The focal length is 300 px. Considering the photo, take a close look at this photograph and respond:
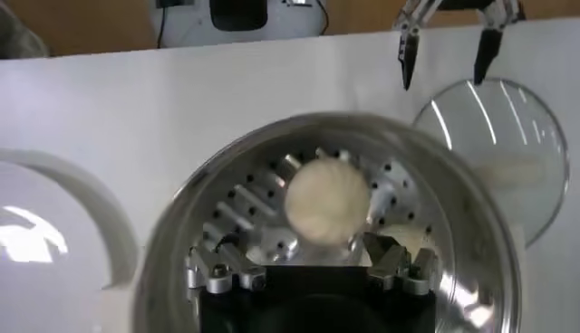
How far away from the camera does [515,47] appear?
1.539 ft

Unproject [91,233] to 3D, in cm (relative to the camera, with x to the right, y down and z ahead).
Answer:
(-26.4, 8.5, 38.4)

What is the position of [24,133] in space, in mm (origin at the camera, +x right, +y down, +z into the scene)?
(-354, -45, 387)

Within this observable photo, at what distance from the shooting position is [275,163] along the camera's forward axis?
279mm

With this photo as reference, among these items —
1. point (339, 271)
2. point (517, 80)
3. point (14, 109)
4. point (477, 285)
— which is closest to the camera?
point (339, 271)

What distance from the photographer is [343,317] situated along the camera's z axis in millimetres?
125

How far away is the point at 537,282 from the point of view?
48.6cm

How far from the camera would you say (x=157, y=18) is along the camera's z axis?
0.897 m

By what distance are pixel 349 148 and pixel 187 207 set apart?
15.8 cm

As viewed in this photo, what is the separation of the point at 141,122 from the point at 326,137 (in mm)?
270

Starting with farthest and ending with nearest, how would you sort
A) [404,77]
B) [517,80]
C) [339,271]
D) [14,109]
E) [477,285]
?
[517,80], [14,109], [404,77], [477,285], [339,271]

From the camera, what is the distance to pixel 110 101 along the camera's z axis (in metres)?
0.399

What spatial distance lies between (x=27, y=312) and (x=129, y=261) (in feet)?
0.461

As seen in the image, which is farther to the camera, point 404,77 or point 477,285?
point 404,77

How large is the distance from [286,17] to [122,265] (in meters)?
0.845

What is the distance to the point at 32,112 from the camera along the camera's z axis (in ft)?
1.271

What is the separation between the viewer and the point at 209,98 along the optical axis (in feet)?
1.362

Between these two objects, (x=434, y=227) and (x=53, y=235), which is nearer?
(x=434, y=227)

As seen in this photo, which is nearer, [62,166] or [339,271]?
[339,271]

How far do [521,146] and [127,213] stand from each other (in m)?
0.606

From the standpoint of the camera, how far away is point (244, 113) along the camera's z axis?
420 millimetres

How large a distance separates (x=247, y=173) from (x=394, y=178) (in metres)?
0.145

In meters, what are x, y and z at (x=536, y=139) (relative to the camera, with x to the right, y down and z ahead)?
(0.393, -0.045, 0.474)
